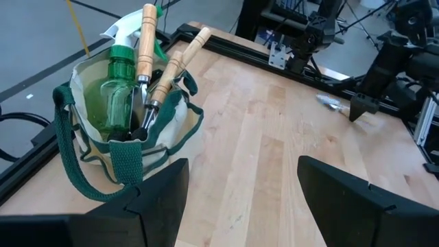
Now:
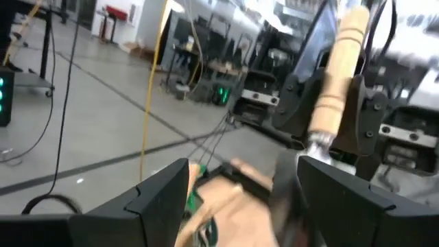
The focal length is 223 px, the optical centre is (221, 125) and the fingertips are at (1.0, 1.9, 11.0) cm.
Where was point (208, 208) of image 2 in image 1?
[177, 60]
